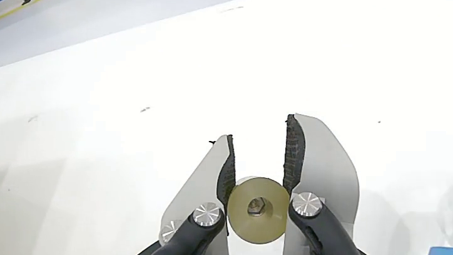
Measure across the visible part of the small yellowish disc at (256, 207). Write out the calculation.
Real size ≈ 2.5 cm
Edges: (252, 243), (261, 177)
Size in the image = √((261 - 252)² + (243 - 177)²) = 67 px
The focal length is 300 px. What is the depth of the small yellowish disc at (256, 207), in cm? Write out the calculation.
Depth = focal length × real size / size in the image = 300 × 2.5 / 67 = 11.2 cm
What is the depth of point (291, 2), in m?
0.300
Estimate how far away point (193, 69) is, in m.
0.295
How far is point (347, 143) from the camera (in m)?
0.193
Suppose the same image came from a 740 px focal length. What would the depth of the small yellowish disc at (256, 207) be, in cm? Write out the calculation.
Depth = focal length × real size / size in the image = 740 × 2.5 / 67 = 27.6 cm
